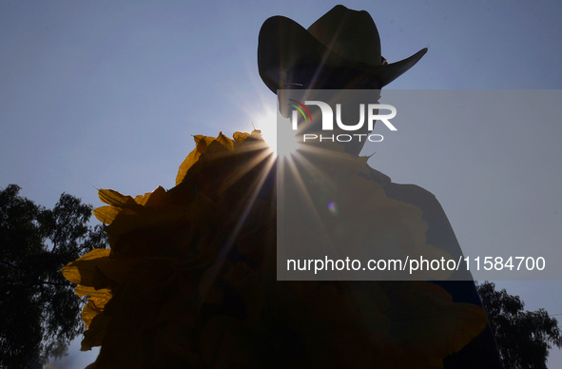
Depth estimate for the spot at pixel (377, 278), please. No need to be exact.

12 inches

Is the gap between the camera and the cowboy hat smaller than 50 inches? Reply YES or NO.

YES

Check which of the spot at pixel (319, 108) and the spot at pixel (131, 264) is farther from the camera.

The spot at pixel (319, 108)

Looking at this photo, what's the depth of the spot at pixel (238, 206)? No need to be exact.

12 inches

